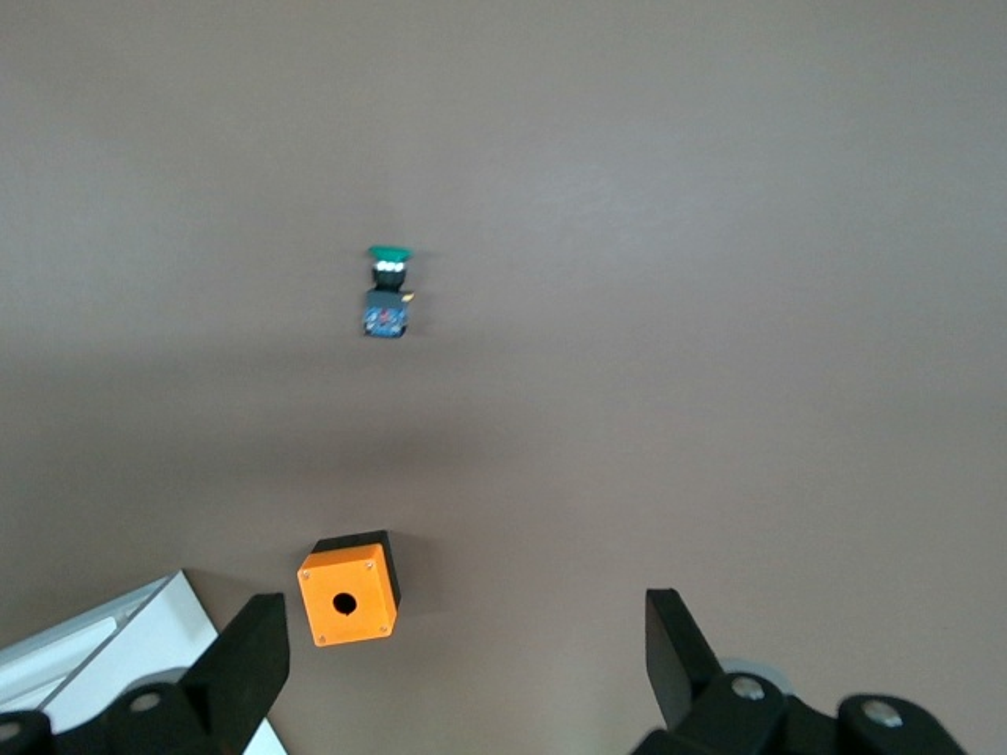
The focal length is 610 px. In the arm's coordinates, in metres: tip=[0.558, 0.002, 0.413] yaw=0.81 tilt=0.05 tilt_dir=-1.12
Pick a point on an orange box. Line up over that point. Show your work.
Orange box: at (348, 581)
Going straight down, the gripper lands at: (499, 371)
Gap right in the image ~ -0.137 m
Gap up in the image ~ -0.183 m
Image right, in the arm's axes = (cos(yaw), sin(yaw)) = (cos(0.81), sin(0.81)) = (0.689, 0.724)
Image up, in the arm's axes = (-sin(yaw), cos(yaw)) = (-0.724, 0.689)
Move = gap right * image right + gap up * image up = -0.137 * (0.689, 0.724) + (-0.183) * (-0.724, 0.689) = (0.038, -0.225) m
Target = tip + move = (0.558, 0.002) + (0.038, -0.225) = (0.596, -0.223) m
Length of the move = sqrt(0.038**2 + (-0.225)**2) = 0.228 m
Lined up before moving (within 0.02 m)? 0.228 >= 0.02, so no
